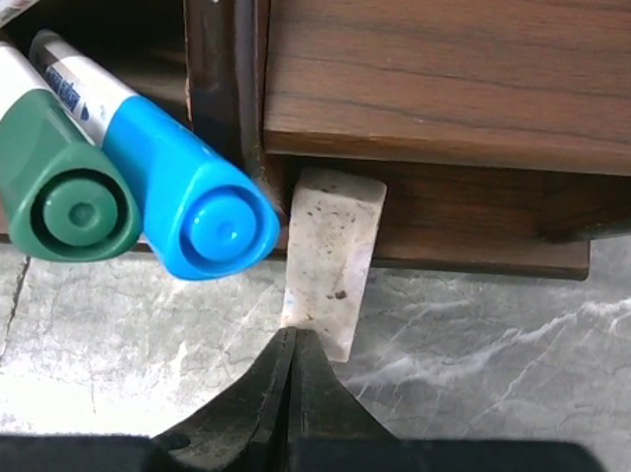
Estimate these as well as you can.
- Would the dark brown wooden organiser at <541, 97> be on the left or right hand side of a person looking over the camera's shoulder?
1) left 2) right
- 2
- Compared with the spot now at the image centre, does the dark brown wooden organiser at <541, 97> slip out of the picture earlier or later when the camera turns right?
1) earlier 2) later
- 2
